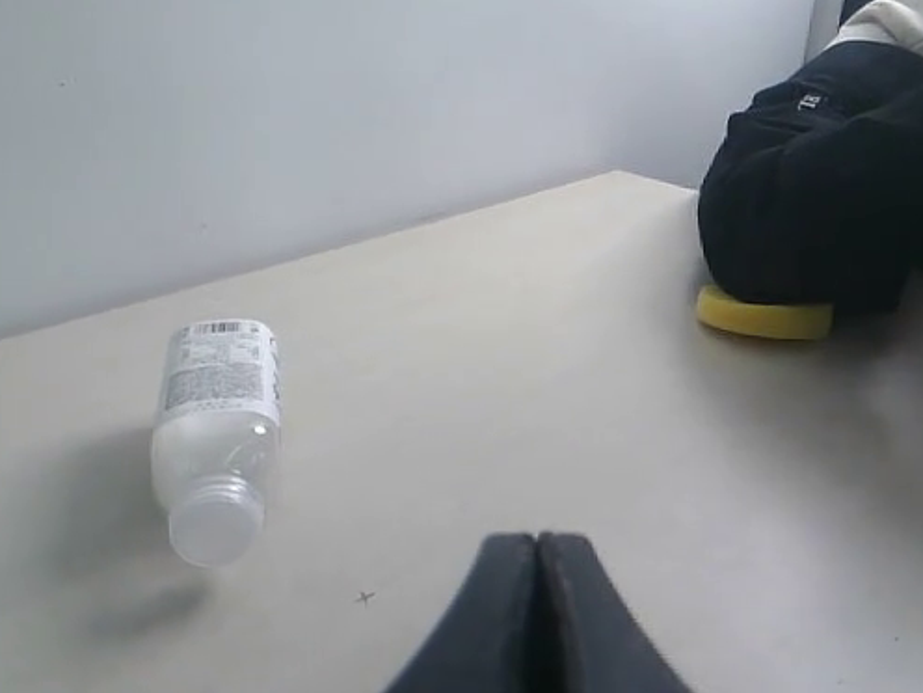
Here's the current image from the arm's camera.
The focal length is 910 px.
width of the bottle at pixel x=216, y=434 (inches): 2.3
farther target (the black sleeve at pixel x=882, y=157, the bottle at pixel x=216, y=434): black sleeve
